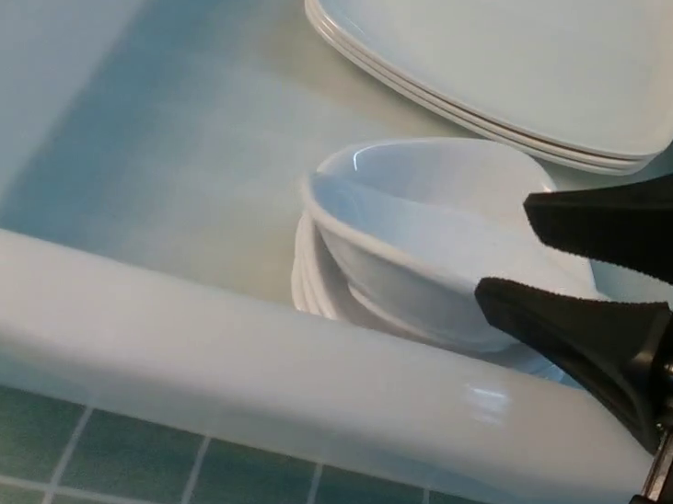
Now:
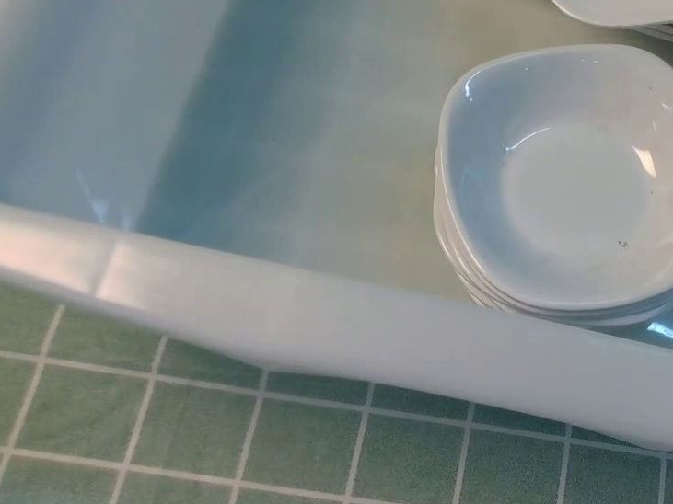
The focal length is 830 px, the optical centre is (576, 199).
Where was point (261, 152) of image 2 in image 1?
[97, 226]
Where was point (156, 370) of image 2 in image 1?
out of view
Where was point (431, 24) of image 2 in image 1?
[301, 121]
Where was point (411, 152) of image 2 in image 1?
[269, 238]
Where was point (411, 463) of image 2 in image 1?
out of view
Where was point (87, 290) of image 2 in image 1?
out of view
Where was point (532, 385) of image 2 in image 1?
[406, 407]
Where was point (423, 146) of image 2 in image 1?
[281, 234]
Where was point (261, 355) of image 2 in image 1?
[91, 359]
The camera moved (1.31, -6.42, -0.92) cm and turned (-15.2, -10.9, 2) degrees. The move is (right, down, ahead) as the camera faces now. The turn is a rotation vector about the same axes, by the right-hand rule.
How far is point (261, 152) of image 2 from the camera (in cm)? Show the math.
Same point in image 1: (97, 226)
Lens distortion: small
With the camera's turn undone = (97, 226) rotated by (15.2, 10.9, -2) degrees = (278, 22)
Disparity in y = 22 - 152 = -130 px
Pixels from centre = 22 - 199 = -177 px
Depth = (focal length * move down - pixels from centre * move ahead) / disparity = (830 * (-6.42) - (-177) * (-0.92)) / (-130) = (-5328.6 - 162.84) / (-130) = -5491.44 / (-130) = 42.2 cm
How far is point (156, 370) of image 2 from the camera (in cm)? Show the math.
Same point in image 1: out of view, so can't triangulate
Depth by eye ~ 37.8 cm
